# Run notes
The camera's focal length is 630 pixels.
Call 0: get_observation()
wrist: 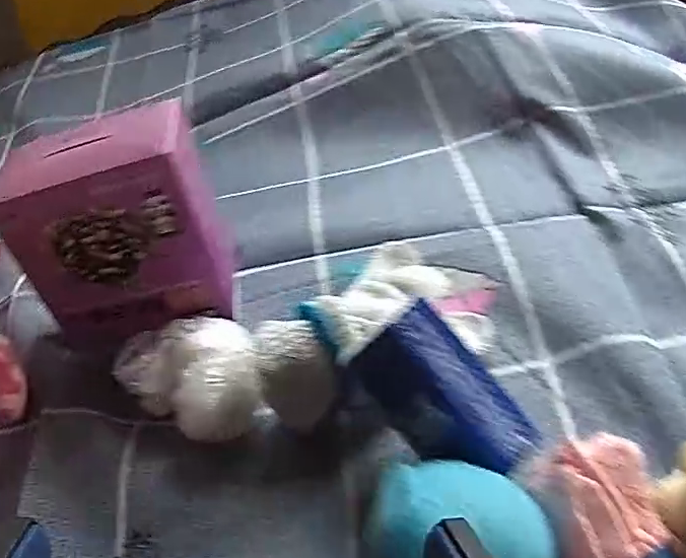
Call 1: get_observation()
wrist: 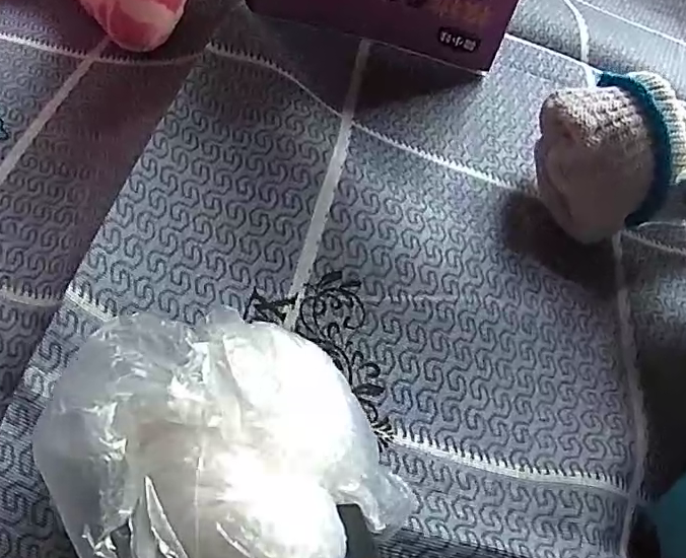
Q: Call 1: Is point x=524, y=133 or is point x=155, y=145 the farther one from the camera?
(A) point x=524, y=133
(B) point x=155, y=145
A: (A) point x=524, y=133
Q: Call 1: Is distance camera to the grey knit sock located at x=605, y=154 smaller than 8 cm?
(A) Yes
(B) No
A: (B) No
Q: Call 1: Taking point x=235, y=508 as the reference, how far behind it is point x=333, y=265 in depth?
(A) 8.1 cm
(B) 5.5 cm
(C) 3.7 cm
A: (A) 8.1 cm
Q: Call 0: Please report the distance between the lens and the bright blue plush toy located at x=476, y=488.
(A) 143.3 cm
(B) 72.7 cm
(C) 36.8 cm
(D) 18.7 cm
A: (D) 18.7 cm
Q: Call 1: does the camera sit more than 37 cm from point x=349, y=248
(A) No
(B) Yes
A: (A) No
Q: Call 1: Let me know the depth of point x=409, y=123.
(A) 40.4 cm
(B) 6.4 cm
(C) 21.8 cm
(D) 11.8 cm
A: (C) 21.8 cm
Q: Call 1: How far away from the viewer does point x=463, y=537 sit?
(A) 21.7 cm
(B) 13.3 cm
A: (B) 13.3 cm
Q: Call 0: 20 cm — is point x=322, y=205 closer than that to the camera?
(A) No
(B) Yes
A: (A) No
